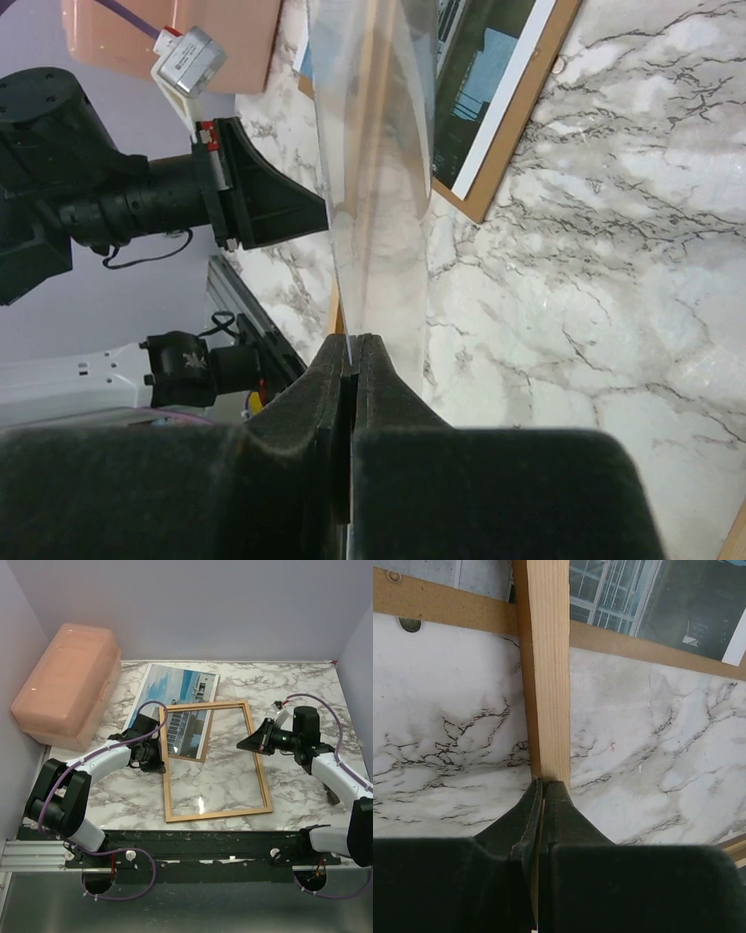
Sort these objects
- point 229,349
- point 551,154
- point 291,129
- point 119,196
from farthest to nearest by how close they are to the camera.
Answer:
point 229,349 → point 291,129 → point 119,196 → point 551,154

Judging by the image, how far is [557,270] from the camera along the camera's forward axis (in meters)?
0.252

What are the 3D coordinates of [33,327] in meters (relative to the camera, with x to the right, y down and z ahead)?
(-0.557, 0.073, 0.734)

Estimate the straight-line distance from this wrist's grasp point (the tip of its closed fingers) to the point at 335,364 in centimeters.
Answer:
3.9

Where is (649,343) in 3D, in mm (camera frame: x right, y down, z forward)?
(128, 29, 213)

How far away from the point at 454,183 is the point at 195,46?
0.660ft

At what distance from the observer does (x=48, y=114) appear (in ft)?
0.885

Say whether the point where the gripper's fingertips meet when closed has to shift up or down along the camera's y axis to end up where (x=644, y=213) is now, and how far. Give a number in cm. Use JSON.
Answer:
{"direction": "up", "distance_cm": 5.2}

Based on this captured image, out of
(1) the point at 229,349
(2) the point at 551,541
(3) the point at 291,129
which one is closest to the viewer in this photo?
(2) the point at 551,541

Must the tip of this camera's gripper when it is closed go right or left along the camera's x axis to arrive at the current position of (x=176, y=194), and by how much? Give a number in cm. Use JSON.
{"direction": "left", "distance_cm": 14.2}

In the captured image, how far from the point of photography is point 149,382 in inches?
20.32

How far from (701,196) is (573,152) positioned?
0.068 meters

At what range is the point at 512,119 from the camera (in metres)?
0.268

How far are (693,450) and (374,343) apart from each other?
0.547 ft

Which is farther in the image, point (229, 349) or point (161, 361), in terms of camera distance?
point (229, 349)

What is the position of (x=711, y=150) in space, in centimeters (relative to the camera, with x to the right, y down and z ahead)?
(14.0, -5.5, 18.9)

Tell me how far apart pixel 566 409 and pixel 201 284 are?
2.458 feet

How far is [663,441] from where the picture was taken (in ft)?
0.688

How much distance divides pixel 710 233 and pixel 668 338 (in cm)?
4.9

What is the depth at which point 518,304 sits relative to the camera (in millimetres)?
275

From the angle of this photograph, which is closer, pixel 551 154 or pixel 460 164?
pixel 551 154

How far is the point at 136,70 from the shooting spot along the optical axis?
0.509m

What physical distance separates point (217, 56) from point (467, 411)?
302mm

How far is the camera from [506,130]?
0.889 feet

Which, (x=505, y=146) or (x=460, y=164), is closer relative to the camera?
(x=505, y=146)

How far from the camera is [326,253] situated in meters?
0.472

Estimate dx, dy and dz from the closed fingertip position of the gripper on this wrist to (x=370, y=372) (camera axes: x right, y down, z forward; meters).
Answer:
(0.005, 0.001, -0.044)
